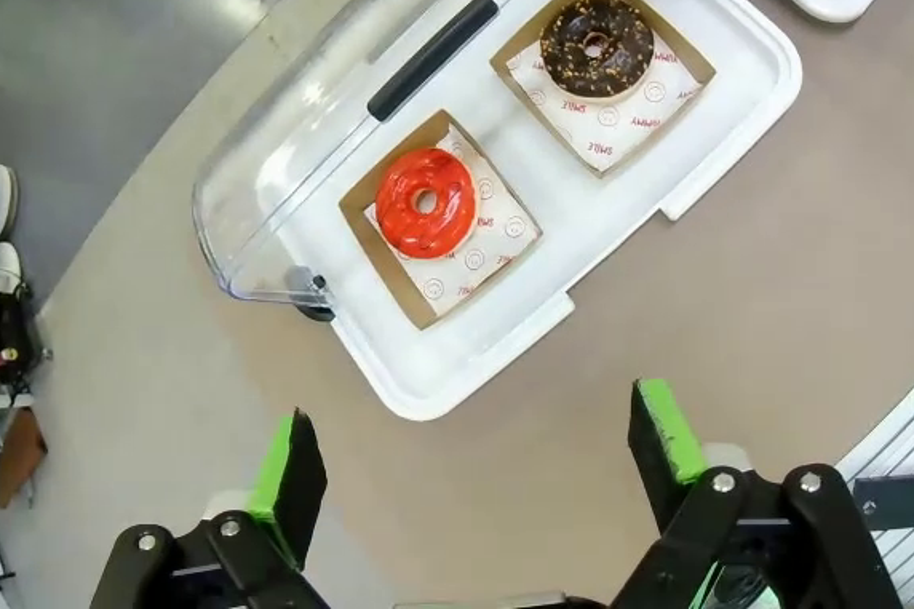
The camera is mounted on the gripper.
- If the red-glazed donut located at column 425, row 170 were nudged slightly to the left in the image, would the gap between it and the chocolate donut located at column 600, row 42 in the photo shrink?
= no
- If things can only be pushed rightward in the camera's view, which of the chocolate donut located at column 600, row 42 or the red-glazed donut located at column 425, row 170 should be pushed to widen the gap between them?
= the chocolate donut
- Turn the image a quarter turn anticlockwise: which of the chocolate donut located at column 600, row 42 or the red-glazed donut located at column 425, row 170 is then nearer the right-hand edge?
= the red-glazed donut
